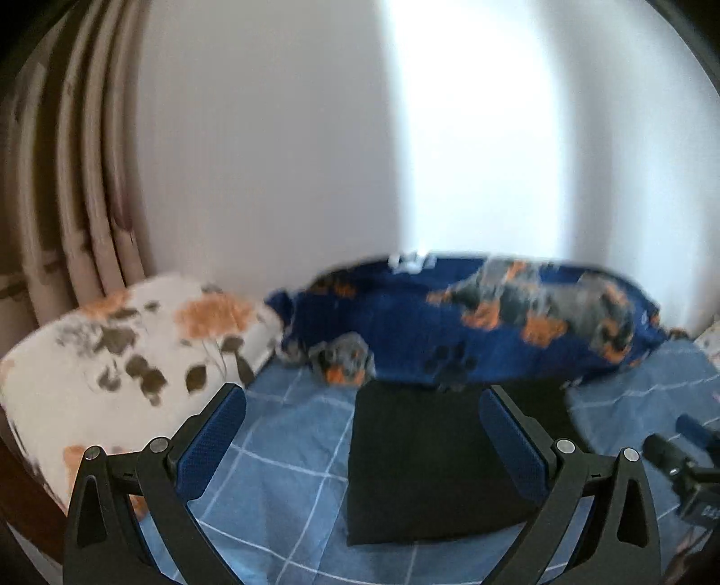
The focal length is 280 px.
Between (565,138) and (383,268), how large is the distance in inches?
18.55

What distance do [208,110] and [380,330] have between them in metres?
0.609

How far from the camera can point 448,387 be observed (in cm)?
38.4

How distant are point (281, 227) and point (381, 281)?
242 millimetres

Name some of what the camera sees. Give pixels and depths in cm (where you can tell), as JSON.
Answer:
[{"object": "bed", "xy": [288, 468], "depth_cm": 30.0}, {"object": "black pants", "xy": [432, 459], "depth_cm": 28.7}, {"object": "white pillow", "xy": [135, 351], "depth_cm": 34.8}, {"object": "curtain", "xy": [81, 189]}, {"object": "navy blanket", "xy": [405, 333], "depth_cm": 41.0}, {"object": "white wall", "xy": [270, 158], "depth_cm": 48.4}]

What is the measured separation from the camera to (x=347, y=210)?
51.3cm

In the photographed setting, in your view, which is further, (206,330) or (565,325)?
(206,330)

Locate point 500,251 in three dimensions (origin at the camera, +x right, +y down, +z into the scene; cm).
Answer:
(27.6, -10.5, 49.3)

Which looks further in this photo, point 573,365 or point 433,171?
point 433,171

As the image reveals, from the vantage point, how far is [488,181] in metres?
0.440

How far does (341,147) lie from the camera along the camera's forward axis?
1.506ft

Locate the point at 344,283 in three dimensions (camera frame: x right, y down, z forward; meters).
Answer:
(-0.032, -0.040, 0.524)

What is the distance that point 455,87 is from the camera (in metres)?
0.370

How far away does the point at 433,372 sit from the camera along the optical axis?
38.7 cm

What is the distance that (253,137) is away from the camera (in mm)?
467

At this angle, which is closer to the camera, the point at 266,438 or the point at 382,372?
the point at 266,438

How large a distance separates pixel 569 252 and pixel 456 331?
343 millimetres

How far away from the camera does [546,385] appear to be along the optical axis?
1.156ft
